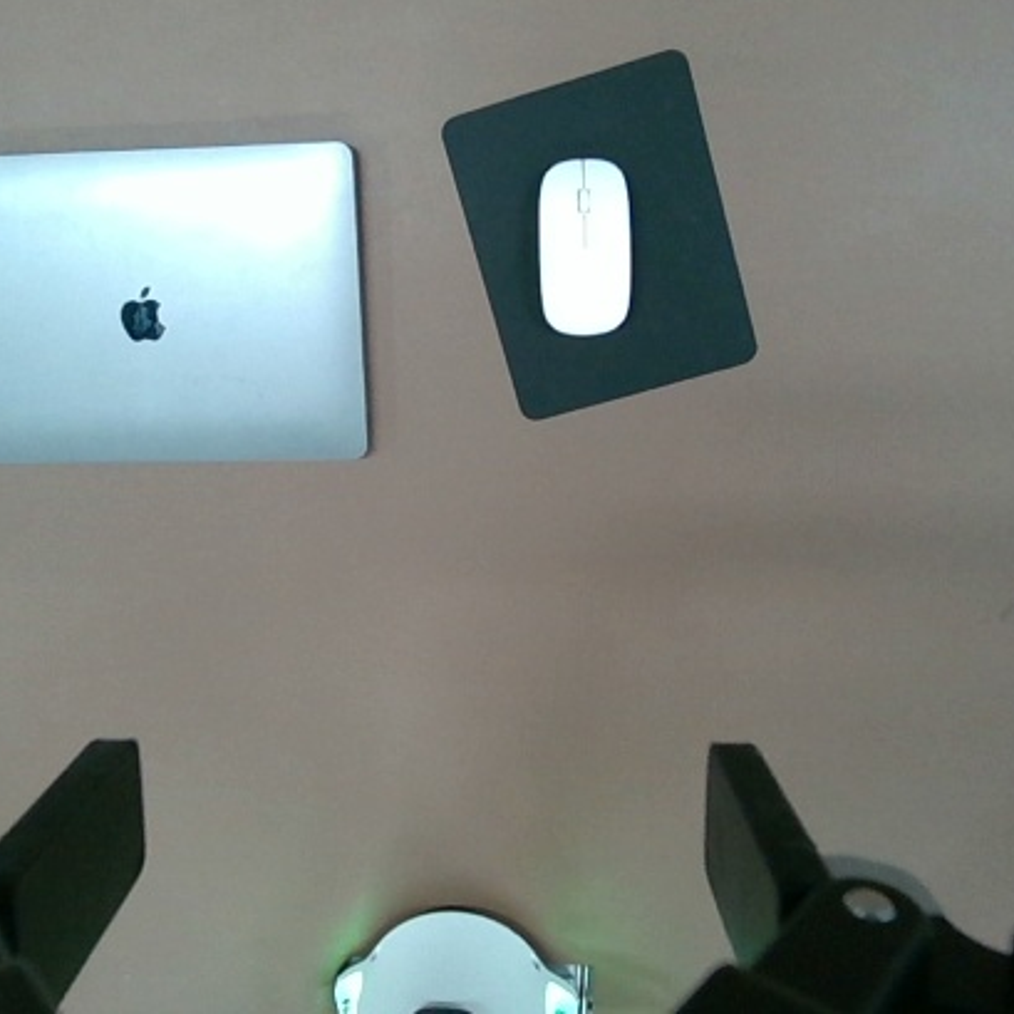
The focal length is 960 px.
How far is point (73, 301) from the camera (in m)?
0.66
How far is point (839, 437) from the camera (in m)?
0.65
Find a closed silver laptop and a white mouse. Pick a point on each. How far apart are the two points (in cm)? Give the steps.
Closed silver laptop: at (147, 303), depth ≈ 65.1 cm
White mouse: at (581, 246), depth ≈ 61.5 cm
Difference in the image plane ≈ 29.2 cm
Depth difference = 65.1 - 61.5 = 3.6 cm
Total distance = √(difference in the image plane² + depth difference²) = √(29.2² + 3.6²) = 29.4 cm
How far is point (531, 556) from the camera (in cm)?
67.9
